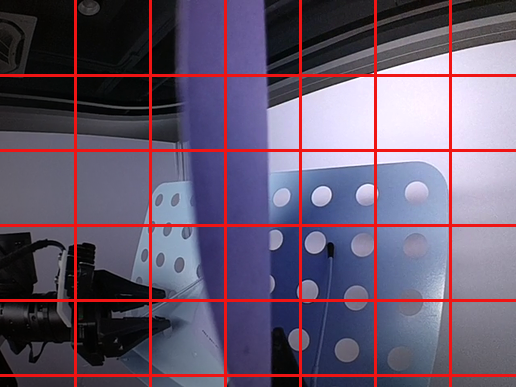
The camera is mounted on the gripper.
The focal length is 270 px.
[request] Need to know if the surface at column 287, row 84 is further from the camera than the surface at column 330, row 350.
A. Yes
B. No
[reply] A
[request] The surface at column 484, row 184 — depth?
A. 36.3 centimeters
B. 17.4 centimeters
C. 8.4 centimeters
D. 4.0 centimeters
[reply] A
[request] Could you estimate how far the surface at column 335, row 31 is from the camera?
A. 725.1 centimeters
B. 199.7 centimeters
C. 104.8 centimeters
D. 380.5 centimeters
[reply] B
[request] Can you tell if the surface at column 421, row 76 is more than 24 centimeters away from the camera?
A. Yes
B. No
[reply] A
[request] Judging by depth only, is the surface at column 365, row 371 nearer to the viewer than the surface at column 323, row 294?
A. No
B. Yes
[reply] B
